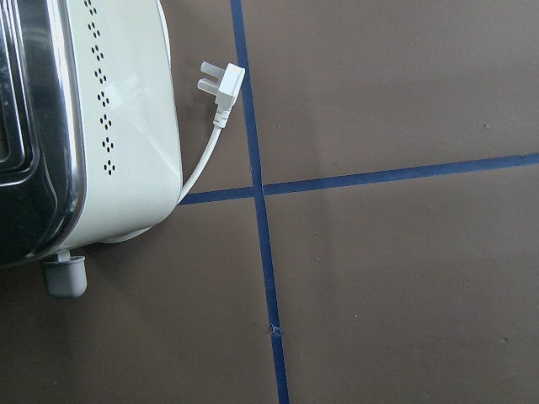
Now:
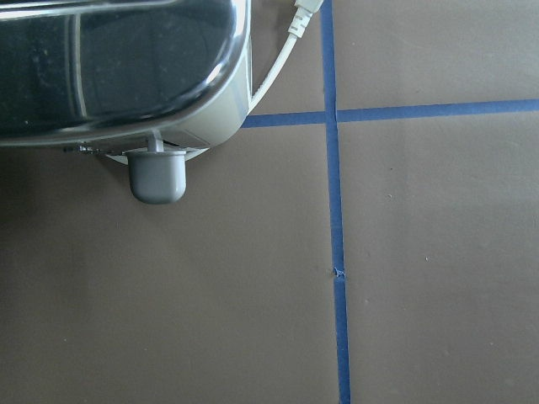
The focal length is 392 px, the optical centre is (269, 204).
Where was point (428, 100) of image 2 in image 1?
[346, 171]
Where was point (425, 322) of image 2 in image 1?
[359, 375]
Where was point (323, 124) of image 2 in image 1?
[252, 198]
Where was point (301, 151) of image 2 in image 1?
[234, 222]
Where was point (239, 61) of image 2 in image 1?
[83, 211]
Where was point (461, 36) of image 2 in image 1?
[373, 111]
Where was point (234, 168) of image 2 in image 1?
[179, 239]
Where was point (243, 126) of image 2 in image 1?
[183, 203]
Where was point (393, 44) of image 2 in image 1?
[310, 123]
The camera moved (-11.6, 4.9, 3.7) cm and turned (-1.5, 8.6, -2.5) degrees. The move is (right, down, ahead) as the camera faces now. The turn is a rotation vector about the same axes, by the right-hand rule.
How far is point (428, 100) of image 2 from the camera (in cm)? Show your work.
In image 1: (346, 171)
Lens distortion: small
Corrected for the turn = (346, 171) rotated by (1.5, -8.6, 2.5) degrees = (288, 163)
Parallax in x = 288 − 428 = -140 px
Pixels from centre = 288 − 269 = 19 px
Depth = (focal length × move right − pixels from centre × move ahead) / parallax = (392 × (-11.6) − 19 × 3.7) / (-140) = (-4547.2 − 70.3) / (-140) = -4617.5 / (-140) = 33.0 cm
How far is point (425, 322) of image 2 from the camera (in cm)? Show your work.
In image 1: (359, 375)
Lens distortion: small
Corrected for the turn = (359, 375) rotated by (1.5, -8.6, 2.5) degrees = (291, 362)
Parallax in x = 291 − 425 = -134 px
Pixels from centre = 291 − 269 = 22 px
Depth = (focal length × move right − pixels from centre × move ahead) / parallax = (392 × (-11.6) − 22 × 3.7) / (-134) = (-4547.2 − 81.4) / (-134) = -4628.6 / (-134) = 34.5 cm
